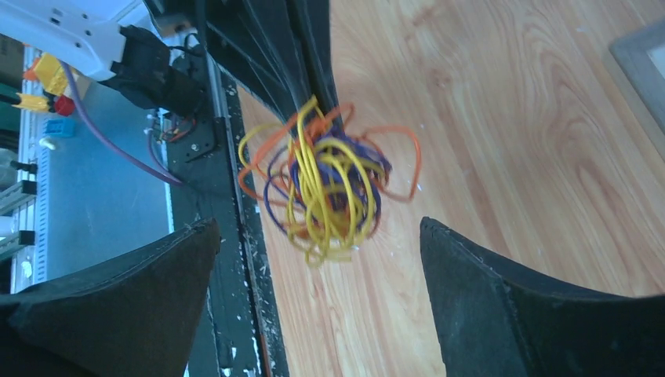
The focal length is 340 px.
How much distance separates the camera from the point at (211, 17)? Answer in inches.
approx. 5.8in

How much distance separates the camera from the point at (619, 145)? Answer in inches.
approx. 11.8in

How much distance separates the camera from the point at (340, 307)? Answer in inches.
approx. 15.2in

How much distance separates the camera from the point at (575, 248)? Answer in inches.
approx. 11.8in

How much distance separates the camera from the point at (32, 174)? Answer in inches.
approx. 28.4in

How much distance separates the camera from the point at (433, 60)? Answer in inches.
approx. 15.4in

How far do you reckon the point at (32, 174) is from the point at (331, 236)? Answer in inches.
approx. 34.3in

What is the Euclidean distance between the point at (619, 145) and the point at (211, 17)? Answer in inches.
approx. 13.8in

